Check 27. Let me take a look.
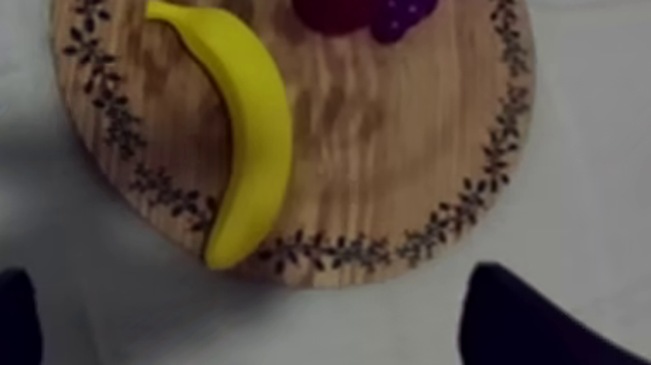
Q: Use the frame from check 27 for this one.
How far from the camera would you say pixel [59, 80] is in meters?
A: 0.323 m
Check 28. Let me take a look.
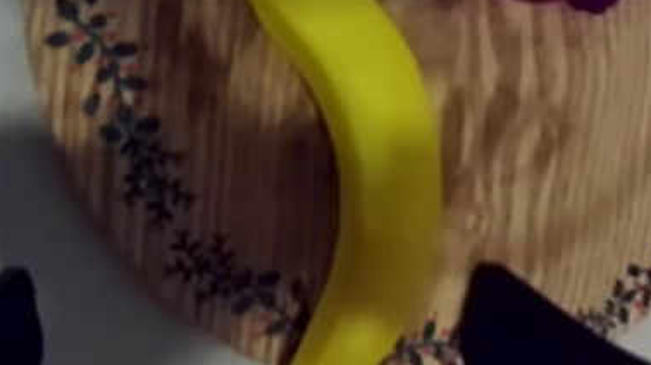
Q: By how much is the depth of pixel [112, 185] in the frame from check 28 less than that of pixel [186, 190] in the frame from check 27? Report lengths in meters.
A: 0.146 m
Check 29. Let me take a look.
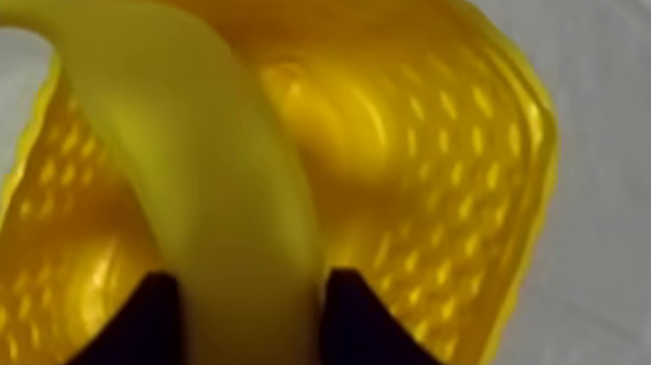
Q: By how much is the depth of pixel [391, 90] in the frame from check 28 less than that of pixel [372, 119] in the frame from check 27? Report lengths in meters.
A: 0.204 m
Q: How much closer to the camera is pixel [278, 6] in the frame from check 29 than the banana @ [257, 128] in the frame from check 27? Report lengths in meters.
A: 0.081 m
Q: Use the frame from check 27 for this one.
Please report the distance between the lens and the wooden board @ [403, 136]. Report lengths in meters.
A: 0.396 m
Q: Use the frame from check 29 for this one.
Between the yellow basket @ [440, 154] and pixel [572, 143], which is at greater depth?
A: pixel [572, 143]
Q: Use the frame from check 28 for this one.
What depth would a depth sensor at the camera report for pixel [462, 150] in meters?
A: 0.232 m
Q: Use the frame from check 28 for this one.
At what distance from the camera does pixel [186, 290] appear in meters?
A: 0.207 m
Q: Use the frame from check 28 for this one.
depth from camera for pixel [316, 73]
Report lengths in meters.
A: 0.190 m
